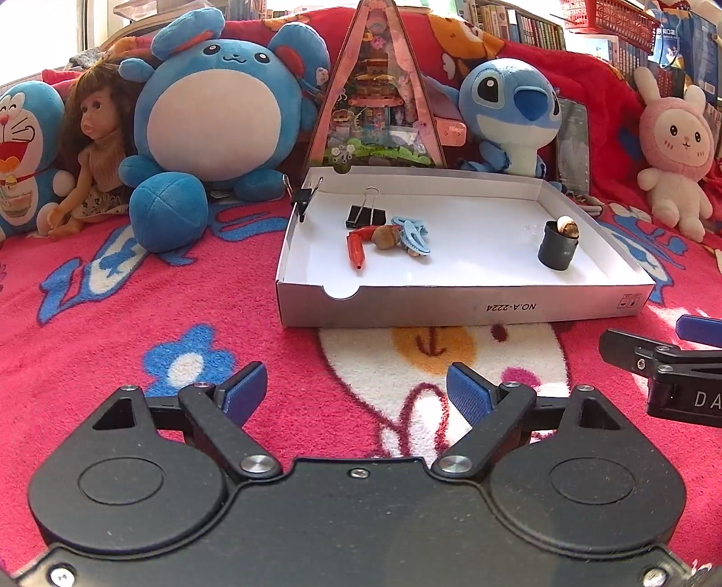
> How far are pixel x=528, y=34 and pixel x=508, y=430 from each other (cm)?
Roughly 63.1cm in a straight line.
> How far are pixel x=592, y=322 and pixel x=631, y=261 from each other (cm)?
Roughly 8.3cm in a straight line.
> How far are pixel x=367, y=221 and pixel x=90, y=392 from each other (cm)?
Roughly 25.9cm in a straight line.
